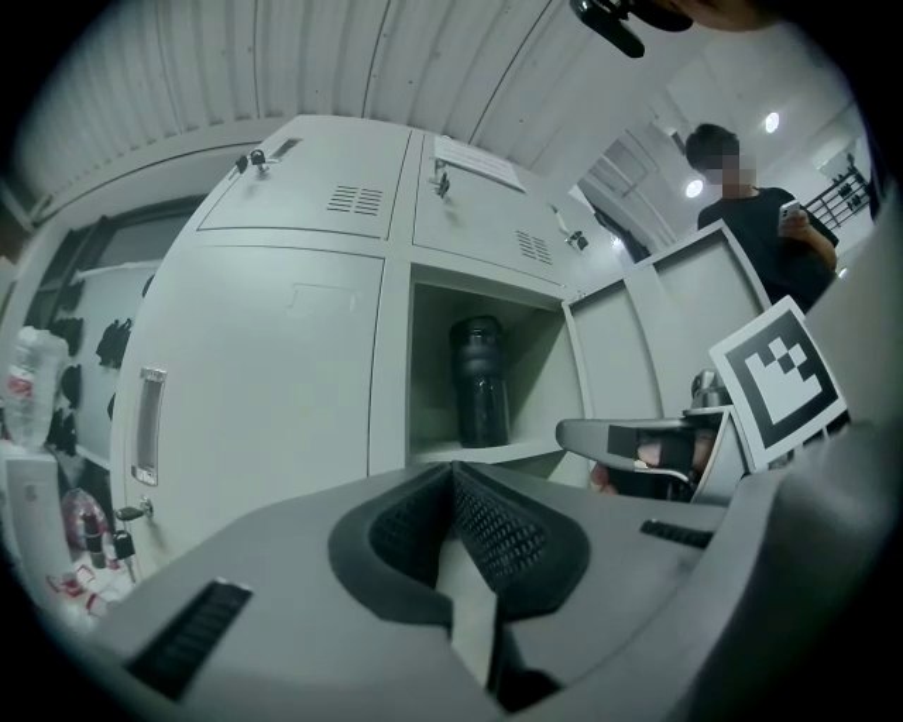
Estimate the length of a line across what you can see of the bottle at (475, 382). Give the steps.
Actual size ≈ 7.5 cm
Opposite edges: (454, 384), (504, 380)
Apparent size = √((504 - 454)² + (384 - 380)²) = 50 px
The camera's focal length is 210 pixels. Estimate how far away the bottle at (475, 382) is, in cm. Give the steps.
Distance = focal length × actual size / apparent size = 210 × 7.5 / 50 = 31.5 cm
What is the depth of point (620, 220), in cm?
305.4
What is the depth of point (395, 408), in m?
0.18
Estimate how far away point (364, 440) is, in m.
0.17
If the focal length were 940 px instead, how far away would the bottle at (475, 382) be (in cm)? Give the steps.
Distance = focal length × actual size / apparent size = 940 × 7.5 / 50 = 141.0 cm
